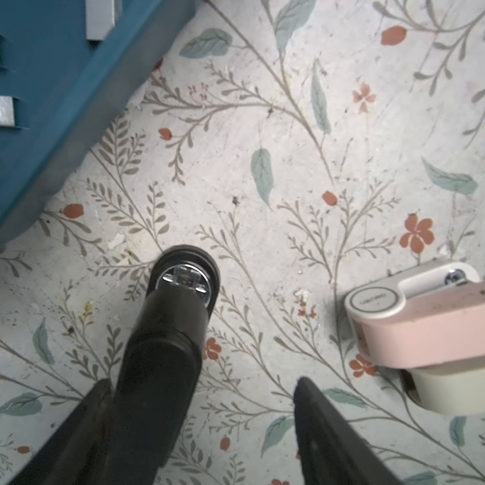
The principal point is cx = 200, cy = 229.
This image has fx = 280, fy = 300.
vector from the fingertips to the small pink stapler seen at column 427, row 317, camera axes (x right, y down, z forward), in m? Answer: (0.096, -0.017, 0.025)
